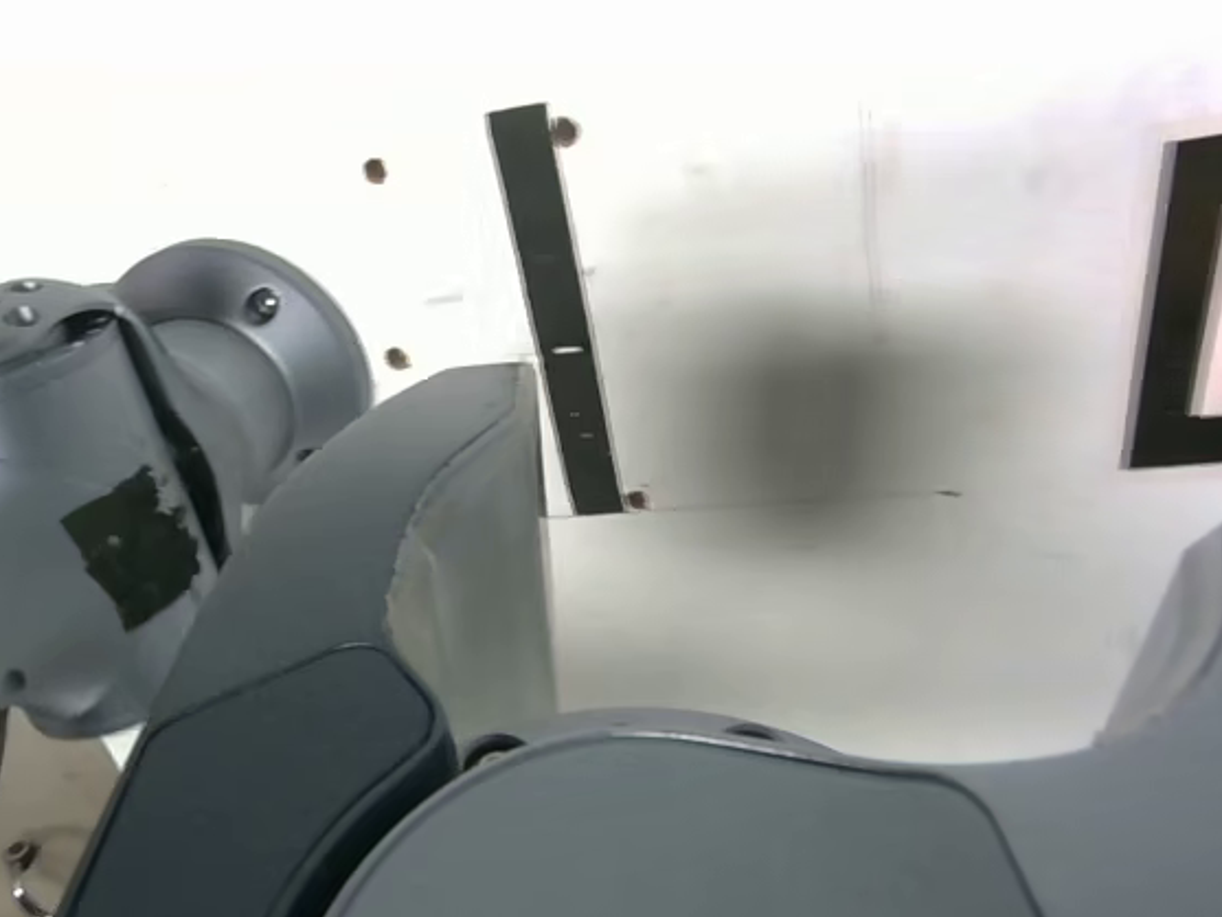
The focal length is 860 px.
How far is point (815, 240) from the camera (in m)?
0.267
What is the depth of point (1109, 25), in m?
0.226
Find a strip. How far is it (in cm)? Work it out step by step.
Location: (556, 297)
Opposite edges: (518, 108), (599, 515)
Size in the image = sqrt((599 - 518)^2 + (515 - 108)^2) = 415 px
True size ≈ 14.9 cm
Distance = focal length * true size / size in the image = 860 * 14.9 / 415 = 30.9 cm
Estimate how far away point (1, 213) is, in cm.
31.5
